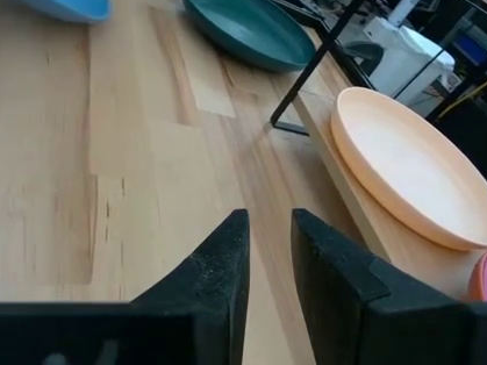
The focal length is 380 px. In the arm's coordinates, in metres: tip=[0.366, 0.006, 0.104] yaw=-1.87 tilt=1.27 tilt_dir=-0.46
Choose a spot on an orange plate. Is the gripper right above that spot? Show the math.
Orange plate: at (412, 169)
Going straight down, the gripper lands: below the picture
Gap right in the picture ≈ 0.197 m
Gap up in the picture ≈ 0.186 m
Picture right, in the arm's axes = (cos(yaw), sin(yaw)) = (cos(-1.87), sin(-1.87)) = (-0.295, -0.956)
Picture up, in the arm's axes = (-sin(yaw), cos(yaw)) = (0.956, -0.295)
Move = gap right × picture right + gap up × picture up = 0.197 × (-0.295, -0.956) + 0.186 × (0.956, -0.295) = (0.120, -0.243) m
Target = tip + move = (0.366, 0.006) + (0.120, -0.243) = (0.486, -0.237) m
Distance to move = √(0.120² + (-0.243)²) = 0.271 m
Lined up (within 0.02 m)? 0.271 ≥ 0.02, so no
